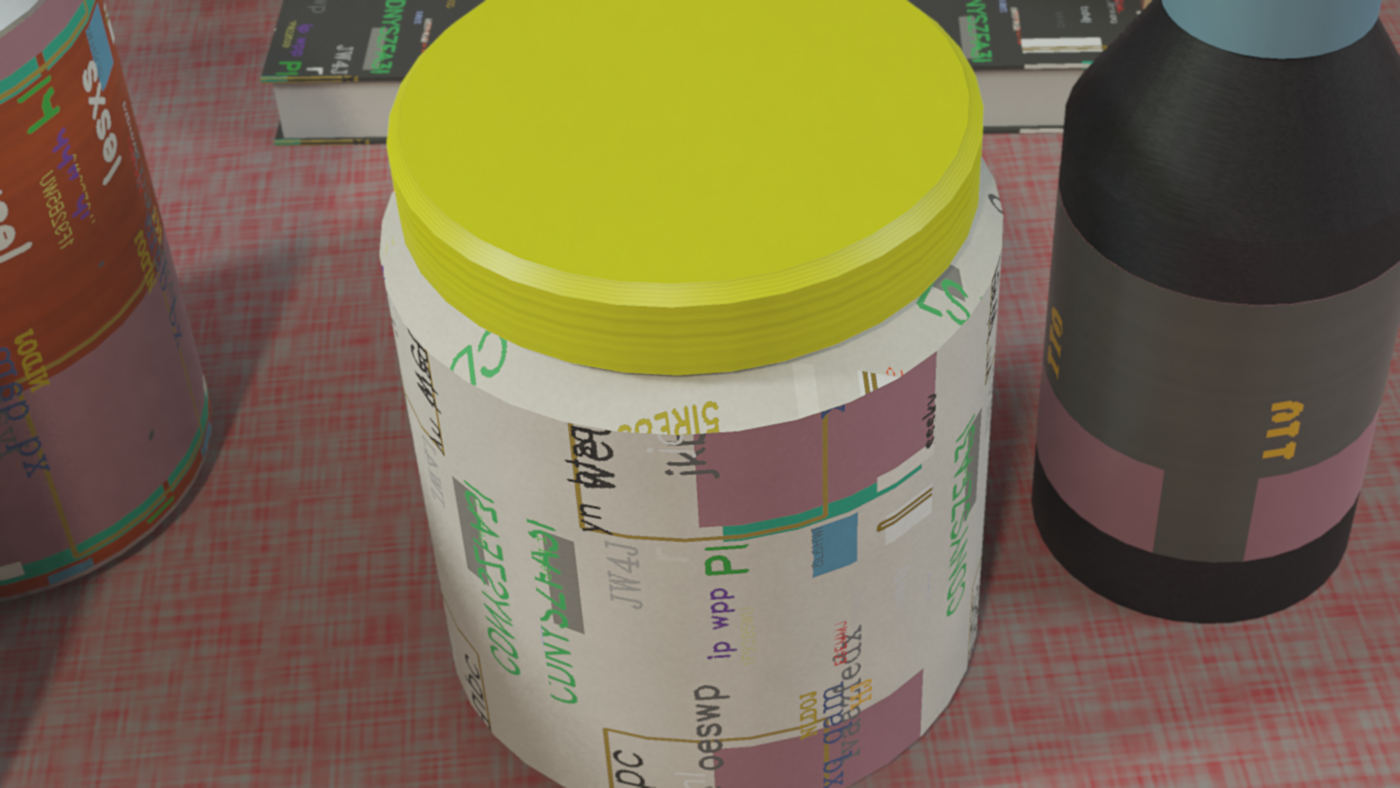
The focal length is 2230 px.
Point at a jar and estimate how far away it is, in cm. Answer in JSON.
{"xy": [699, 377], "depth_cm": 27.7}
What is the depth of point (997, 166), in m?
0.452
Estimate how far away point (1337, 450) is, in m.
0.341
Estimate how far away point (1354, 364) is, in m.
0.329
